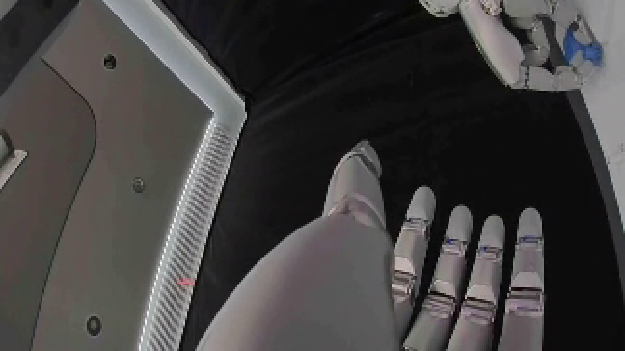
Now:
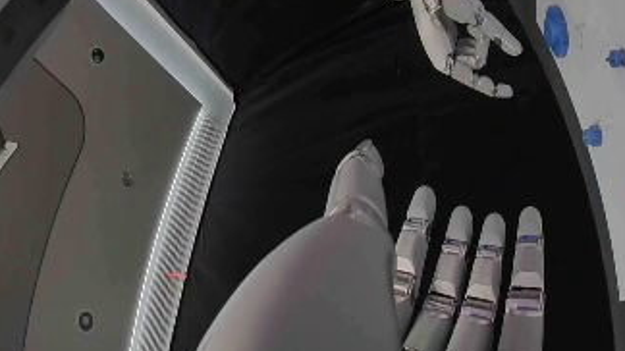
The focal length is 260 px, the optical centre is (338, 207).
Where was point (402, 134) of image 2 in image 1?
[415, 147]
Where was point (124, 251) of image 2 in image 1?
[133, 257]
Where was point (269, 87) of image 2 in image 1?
[280, 97]
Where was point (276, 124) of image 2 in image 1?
[288, 134]
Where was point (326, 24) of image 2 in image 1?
[339, 34]
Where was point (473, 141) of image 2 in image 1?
[488, 156]
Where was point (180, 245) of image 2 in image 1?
[189, 253]
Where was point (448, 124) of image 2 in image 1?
[462, 138]
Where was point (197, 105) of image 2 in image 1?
[209, 113]
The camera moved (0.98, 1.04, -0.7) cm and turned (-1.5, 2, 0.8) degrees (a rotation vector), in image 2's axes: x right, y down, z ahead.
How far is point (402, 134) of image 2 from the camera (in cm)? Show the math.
In image 1: (415, 147)
Lens distortion: too large to triangulate
Depth ≈ 75.9 cm
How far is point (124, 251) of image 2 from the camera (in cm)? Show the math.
In image 1: (133, 257)
Lens distortion: too large to triangulate
Depth ≈ 96.3 cm
